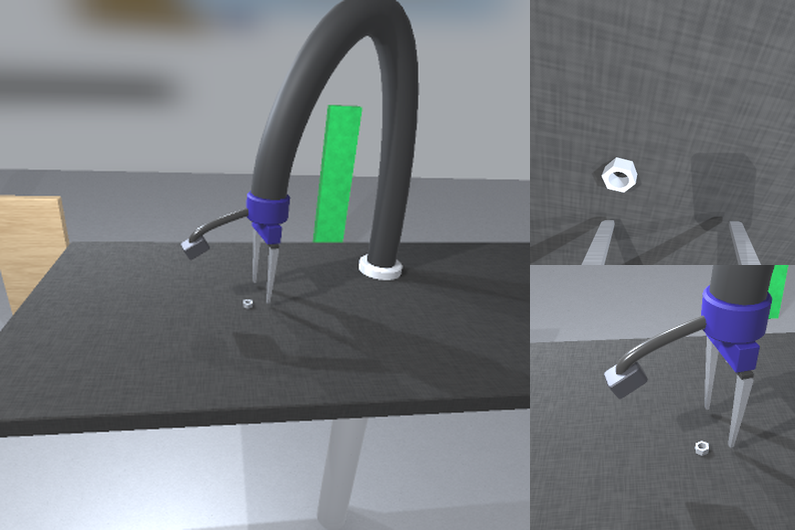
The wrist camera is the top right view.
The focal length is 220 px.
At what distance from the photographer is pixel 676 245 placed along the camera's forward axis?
16.0 cm

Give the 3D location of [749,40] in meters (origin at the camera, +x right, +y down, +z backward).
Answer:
(0.037, -0.039, -0.094)

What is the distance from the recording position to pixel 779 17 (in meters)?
0.09

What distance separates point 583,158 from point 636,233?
6.7 centimetres

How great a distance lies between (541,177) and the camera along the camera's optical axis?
0.13 metres

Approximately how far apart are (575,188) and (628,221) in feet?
0.13

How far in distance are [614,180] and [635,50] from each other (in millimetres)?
71

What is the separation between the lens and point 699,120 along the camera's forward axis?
0.11 m

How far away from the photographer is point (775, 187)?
0.13 meters

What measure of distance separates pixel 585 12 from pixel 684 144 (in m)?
0.07

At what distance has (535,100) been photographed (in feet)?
0.36

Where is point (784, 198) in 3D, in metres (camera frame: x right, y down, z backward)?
(0.076, 0.041, -0.137)

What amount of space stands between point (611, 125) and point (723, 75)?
0.06m

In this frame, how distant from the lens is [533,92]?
0.11m

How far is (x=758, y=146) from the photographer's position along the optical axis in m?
0.12

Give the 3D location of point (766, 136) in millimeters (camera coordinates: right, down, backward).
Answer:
(55, 2, -116)

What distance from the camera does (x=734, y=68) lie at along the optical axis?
0.328 ft
